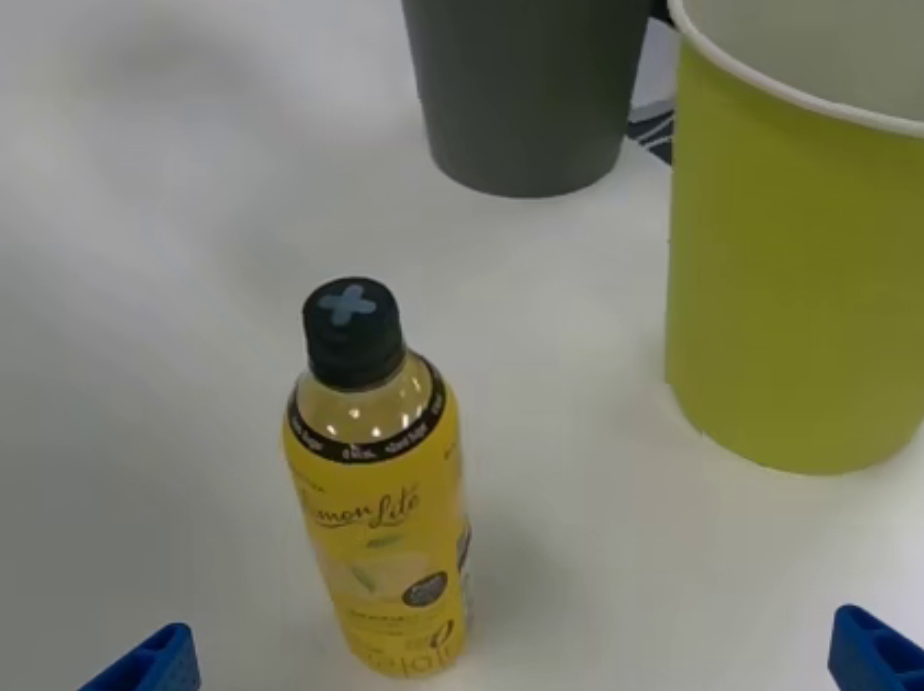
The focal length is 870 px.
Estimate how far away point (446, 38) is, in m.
0.576
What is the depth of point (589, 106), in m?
0.610
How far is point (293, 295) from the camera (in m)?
0.588
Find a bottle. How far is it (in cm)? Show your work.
Pixel: (378, 483)
Edge pixels: (294, 486), (462, 468)
Span in pixels = √((462 − 294)² + (486 − 468)²) = 169 px
True span ≈ 6.0 cm
Depth = focal length × true span ÷ span in pixels = 870 × 6.0 ÷ 169 = 30.9 cm
